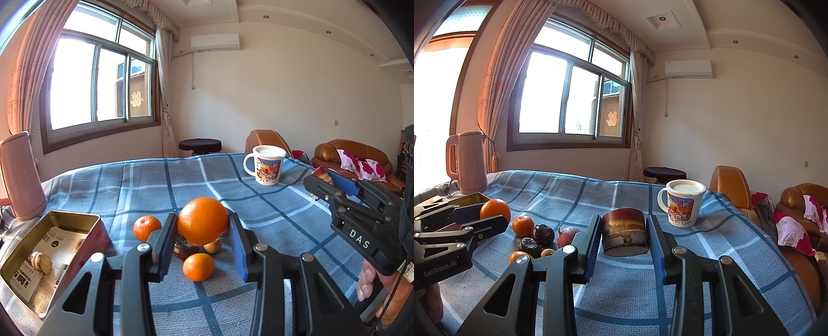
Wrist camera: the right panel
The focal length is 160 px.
Estimate the distance that separates the spot at pixel (x=684, y=126) and the reddish fruit at pixel (x=567, y=236).
1. 454.0 centimeters
2. 244.5 centimeters
2.
Need the camera-distance difference: the reddish fruit at pixel (x=567, y=236) minus the brown cylindrical tin at pixel (x=624, y=232).
1. 6.4 centimeters
2. 11.9 centimeters
2.
Is it the spot at pixel (x=684, y=126) or the lidded picture mug at pixel (x=683, y=203) that's farther from the camera?
1. the spot at pixel (x=684, y=126)
2. the lidded picture mug at pixel (x=683, y=203)
1.
Depth check: which is nearer the camera, the spot at pixel (x=587, y=268) or the spot at pixel (x=730, y=112)?
1. the spot at pixel (x=730, y=112)
2. the spot at pixel (x=587, y=268)
2.
Compute the depth of the spot at pixel (x=709, y=147) in camera coordinates.
1. 294.4 centimeters
2. 206.8 centimeters
2.
